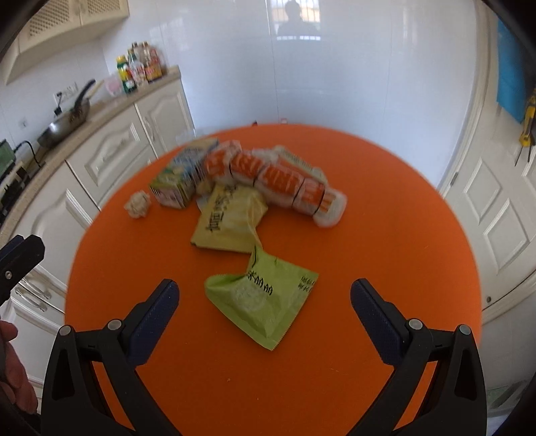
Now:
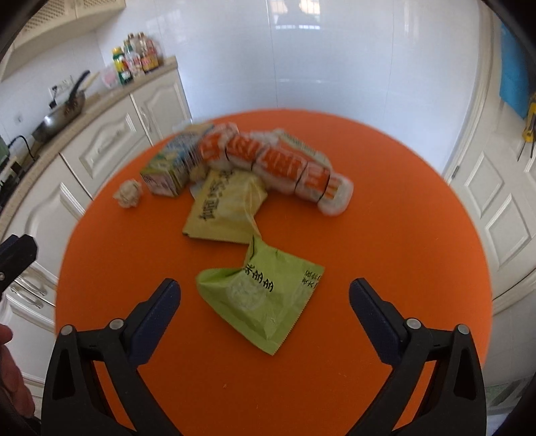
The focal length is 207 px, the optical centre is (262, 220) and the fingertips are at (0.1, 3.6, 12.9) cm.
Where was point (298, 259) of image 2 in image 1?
[295, 266]
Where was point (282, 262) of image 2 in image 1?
[280, 269]
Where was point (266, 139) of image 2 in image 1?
[266, 157]
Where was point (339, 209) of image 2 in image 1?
[333, 221]
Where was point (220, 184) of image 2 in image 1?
[225, 199]
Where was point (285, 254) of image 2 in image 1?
[283, 262]
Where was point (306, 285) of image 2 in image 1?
[302, 290]
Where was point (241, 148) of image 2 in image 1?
[244, 165]
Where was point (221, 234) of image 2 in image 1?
[226, 244]
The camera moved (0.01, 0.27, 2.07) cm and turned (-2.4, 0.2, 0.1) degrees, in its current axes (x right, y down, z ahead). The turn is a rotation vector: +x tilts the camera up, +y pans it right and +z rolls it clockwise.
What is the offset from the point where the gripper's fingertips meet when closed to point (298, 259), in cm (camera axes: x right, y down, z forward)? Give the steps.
Match in image 1: (295, 266)
Lens distortion: small
Corrected for the turn = (295, 266) rotated by (2.4, -0.2, -0.1) degrees = (294, 257)
Disparity in x = 294 − 298 = -4 px, too small to triangulate
Estimated depth ≈ 15.5 cm
Right of the camera = (x − centre x) × depth ÷ focal length = (298 − 262) × 15.5 ÷ 207 = 2.7 cm
Down from the camera = (y − centre y) × depth ÷ focal length = (259 − 220) × 15.5 ÷ 207 = 2.9 cm
From the fingertips = (right, down, depth) − fingertips = (2.7, 2.9, 15.5) − (0.1, 3.6, 12.9) = (2.6, -0.7, 2.6) cm
Is that point where the fingertips would close? no
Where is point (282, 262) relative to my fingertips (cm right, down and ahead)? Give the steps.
Match in image 1: (280, 269)
Lens distortion: small
Corrected for the turn = (280, 269) rotated by (2.4, -0.2, -0.1) degrees = (279, 260)
Disparity in x = 279 − 282 = -3 px, too small to triangulate
Estimated depth ≈ 15.1 cm
Right of the camera = (x − centre x) × depth ÷ focal length = (282 − 262) × 15.1 ÷ 207 = 1.5 cm
Down from the camera = (y − centre y) × depth ÷ focal length = (262 − 220) × 15.1 ÷ 207 = 3.1 cm
From the fingertips = (right, down, depth) − fingertips = (1.5, 3.1, 15.1) − (0.1, 3.6, 12.9) = (1.4, -0.5, 2.2) cm
Is that point where the fingertips would close? no
